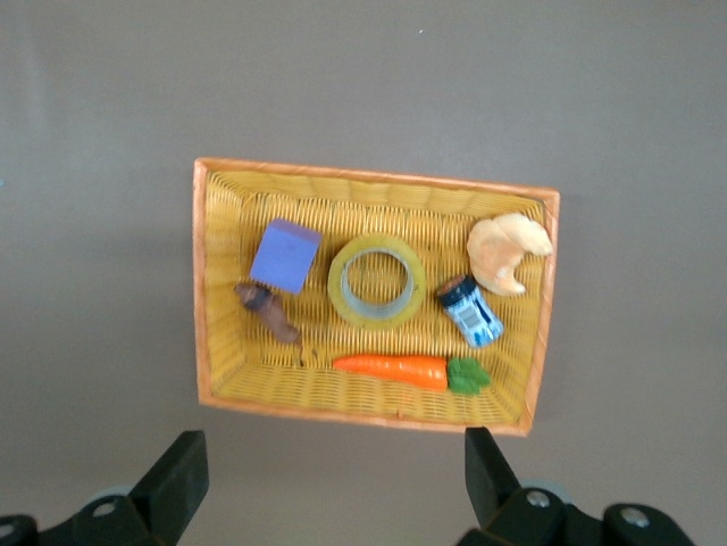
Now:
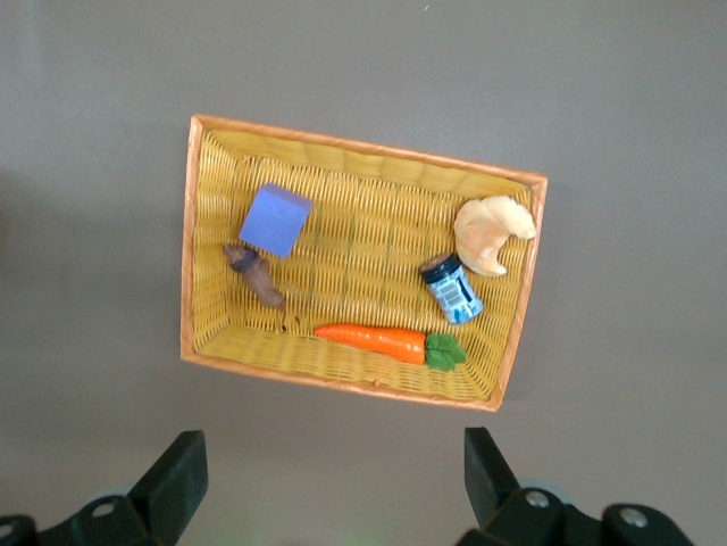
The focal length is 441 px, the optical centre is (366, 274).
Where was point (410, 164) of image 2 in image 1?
[417, 189]
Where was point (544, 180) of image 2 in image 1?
[556, 194]
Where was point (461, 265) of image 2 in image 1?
[478, 286]
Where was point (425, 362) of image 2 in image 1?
[448, 388]
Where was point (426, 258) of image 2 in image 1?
[441, 282]
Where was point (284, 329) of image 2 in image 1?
[302, 364]
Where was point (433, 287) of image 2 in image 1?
[450, 311]
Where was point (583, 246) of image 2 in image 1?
[602, 256]
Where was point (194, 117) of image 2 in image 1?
[198, 160]
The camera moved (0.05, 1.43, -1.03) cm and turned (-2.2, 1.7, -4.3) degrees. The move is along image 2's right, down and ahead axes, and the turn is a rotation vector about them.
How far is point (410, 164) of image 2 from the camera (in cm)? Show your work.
Same point in image 1: (417, 189)
Lens distortion: small
Without the rotation = (417, 189) rotated by (2.2, -1.7, 4.3) degrees = (411, 175)
Parallax in y = 175 - 164 = 11 px
Pixels from centre = 175 - 274 = -99 px
Depth = (focal length * move down - pixels from centre * move ahead) / parallax = (441 * 1.43 - (-99) * (-1.03)) / 11 = (630.63 - 101.97) / 11 = 528.66 / 11 = 48.1 cm
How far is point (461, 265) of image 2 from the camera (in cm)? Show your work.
Same point in image 1: (478, 286)
Lens distortion: small
Without the rotation = (478, 286) rotated by (2.2, -1.7, 4.3) degrees = (464, 277)
Parallax in y = 277 - 265 = 12 px
Pixels from centre = 277 - 274 = 3 px
Depth = (focal length * move down - pixels from centre * move ahead) / parallax = (441 * 1.43 - 3 * (-1.03)) / 12 = (630.63 - (-3.09)) / 12 = 633.72 / 12 = 52.8 cm
